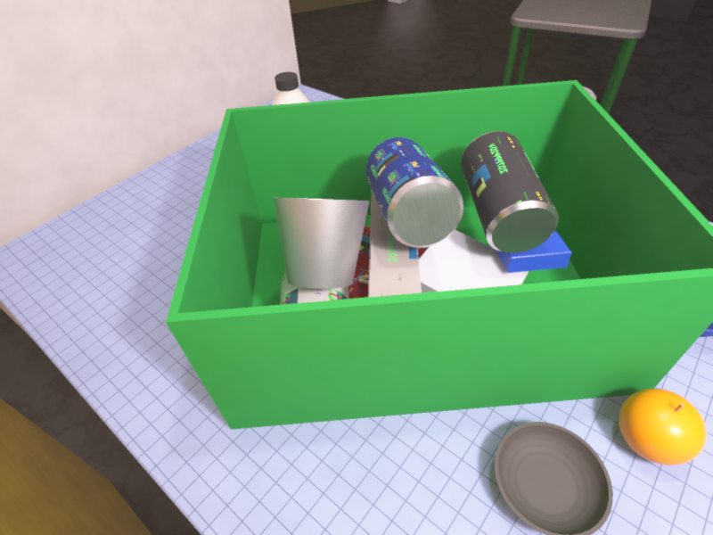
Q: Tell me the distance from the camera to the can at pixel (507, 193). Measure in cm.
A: 40.5
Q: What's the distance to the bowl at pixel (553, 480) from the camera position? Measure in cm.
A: 37.3
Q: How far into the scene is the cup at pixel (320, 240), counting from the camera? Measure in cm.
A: 37.3
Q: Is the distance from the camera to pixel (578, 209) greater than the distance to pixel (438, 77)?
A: No
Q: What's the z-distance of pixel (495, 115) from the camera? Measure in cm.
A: 52.6
